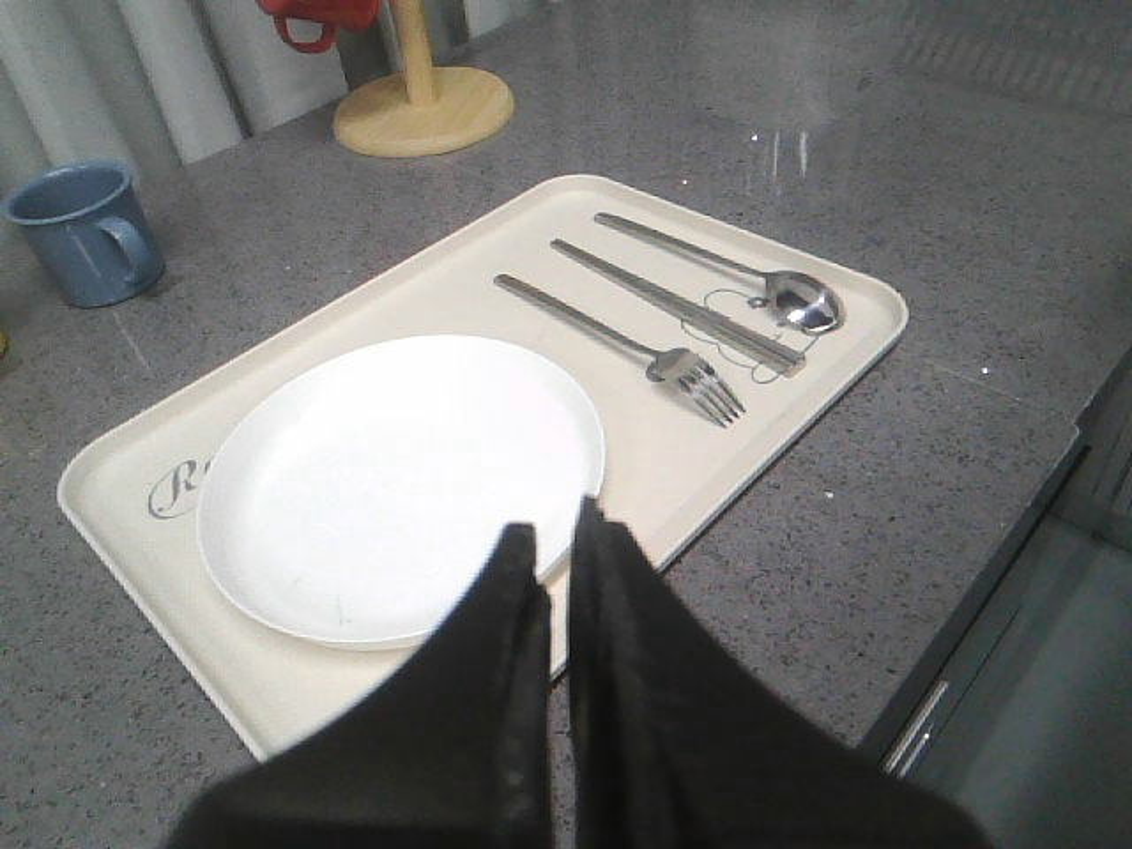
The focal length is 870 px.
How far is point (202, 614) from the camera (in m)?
0.367
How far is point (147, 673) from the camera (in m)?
0.351
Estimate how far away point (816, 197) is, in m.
0.562
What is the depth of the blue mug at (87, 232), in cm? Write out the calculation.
Physical size ≈ 9.6 cm
Edge pixels: (55, 168), (121, 299)
Apparent size = sqrt((121 - 55)^2 + (299 - 168)^2) = 147 px
Depth = focal length * physical size / apparent size = 870 * 9.6 / 147 = 56.8 cm
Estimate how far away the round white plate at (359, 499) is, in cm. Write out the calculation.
Physical size ≈ 18.4 cm
Edge pixels: (217, 583), (583, 389)
Apparent size = sqrt((583 - 217)^2 + (583 - 389)^2) = 414 px
Depth = focal length * physical size / apparent size = 870 * 18.4 / 414 = 38.7 cm
